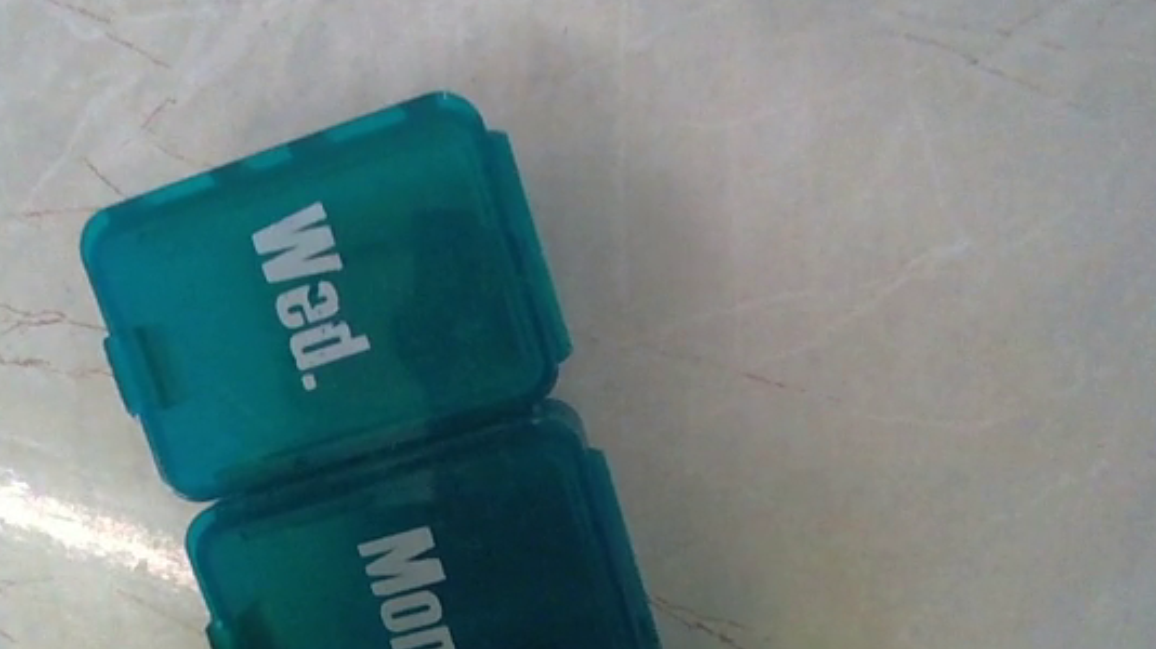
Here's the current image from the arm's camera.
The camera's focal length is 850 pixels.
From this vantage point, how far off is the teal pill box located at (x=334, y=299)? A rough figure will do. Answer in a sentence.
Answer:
In camera coordinates, the teal pill box located at (x=334, y=299) has a depth of 77 mm.
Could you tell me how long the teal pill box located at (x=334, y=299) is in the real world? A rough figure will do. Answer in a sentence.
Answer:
Tip to tip, the teal pill box located at (x=334, y=299) measures about 41 mm.
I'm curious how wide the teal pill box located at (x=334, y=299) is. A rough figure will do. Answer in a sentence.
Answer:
Side to side, the width of the teal pill box located at (x=334, y=299) is about 29 mm.
